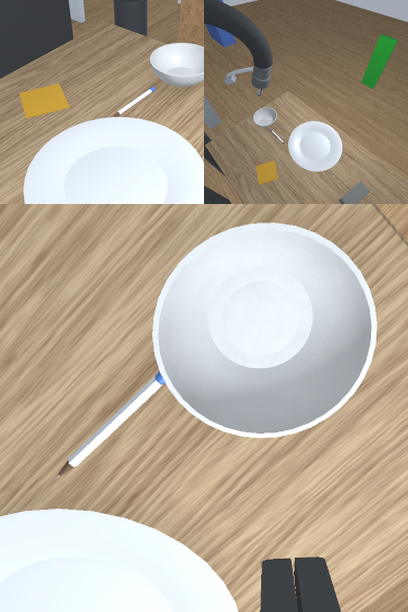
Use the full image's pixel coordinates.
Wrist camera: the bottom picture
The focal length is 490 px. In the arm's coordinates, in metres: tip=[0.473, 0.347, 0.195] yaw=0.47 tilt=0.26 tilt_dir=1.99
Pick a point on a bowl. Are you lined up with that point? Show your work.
Bowl: at (264, 330)
Spot straight below the gripper: (249, 320)
Offset right in the image ≈ 0.009 m
Offset up in the image ≈ -0.007 m
Image right, in the arm's axes = (cos(yaw), sin(yaw)) = (cos(0.47), sin(0.47)) = (0.892, 0.453)
Image up, in the arm's axes = (-sin(yaw), cos(yaw)) = (-0.453, 0.892)
Move = offset right * image right + offset up * image up = 0.009 * (0.892, 0.453) + (-0.007) * (-0.453, 0.892) = (0.011, -0.002) m
Target = tip + move = (0.473, 0.347) + (0.011, -0.002) = (0.484, 0.345) m
Length of the move = sqrt(0.011^2 + (-0.002)^2) = 0.011 m
Lined up (within 0.02 m)? 0.011 < 0.02, so yes
